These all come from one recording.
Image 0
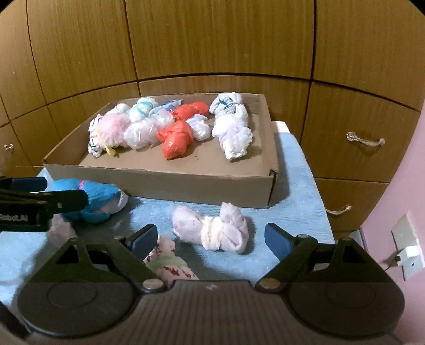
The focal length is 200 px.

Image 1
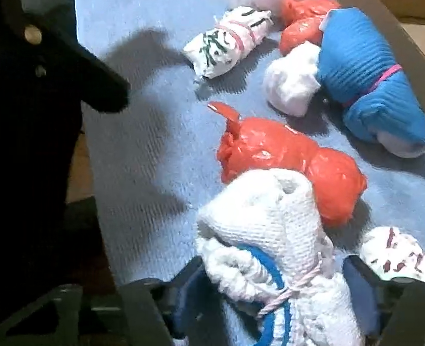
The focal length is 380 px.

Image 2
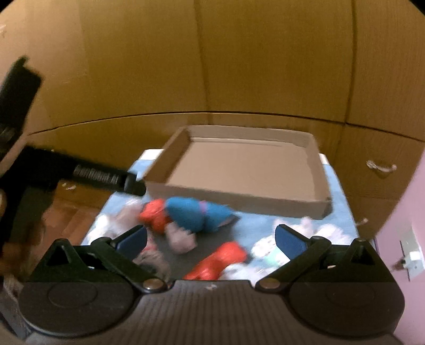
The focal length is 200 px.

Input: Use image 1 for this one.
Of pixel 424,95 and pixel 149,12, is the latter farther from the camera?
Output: Yep
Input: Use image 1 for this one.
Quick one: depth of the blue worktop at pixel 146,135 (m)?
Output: 0.179m
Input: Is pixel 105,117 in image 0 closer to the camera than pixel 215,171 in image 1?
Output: Nope
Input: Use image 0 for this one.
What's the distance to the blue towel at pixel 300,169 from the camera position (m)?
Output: 0.219m
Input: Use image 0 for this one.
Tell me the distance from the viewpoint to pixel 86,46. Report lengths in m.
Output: 0.253m
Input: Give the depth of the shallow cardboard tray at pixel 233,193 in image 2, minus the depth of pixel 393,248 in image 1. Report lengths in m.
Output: 0.156m
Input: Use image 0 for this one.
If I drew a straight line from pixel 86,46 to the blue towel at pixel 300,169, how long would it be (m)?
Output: 0.438m
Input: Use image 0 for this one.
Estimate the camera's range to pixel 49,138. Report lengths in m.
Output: 0.433m
